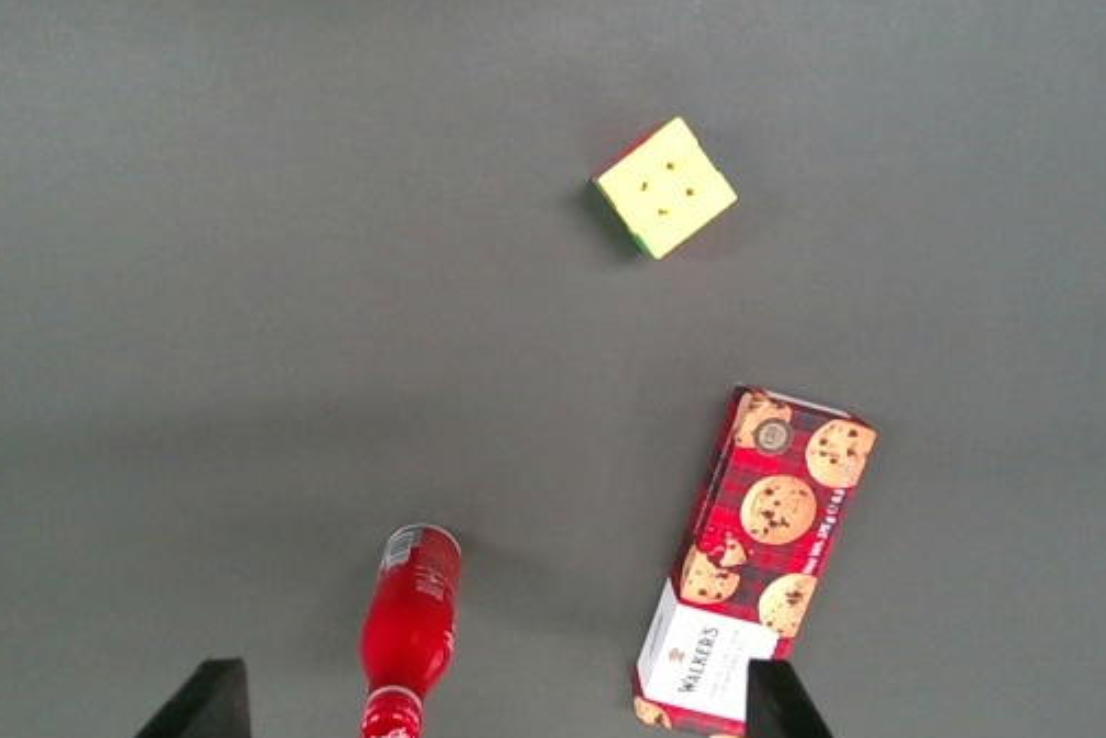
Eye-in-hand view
1. With x growing to the right, is centre_x minus the red cookie box seen at column 791, row 455's x greater than zero?
No
2. Is the strip of image to the left of the red cookie box seen at column 791, row 455 narrower than the strip to its right?
No
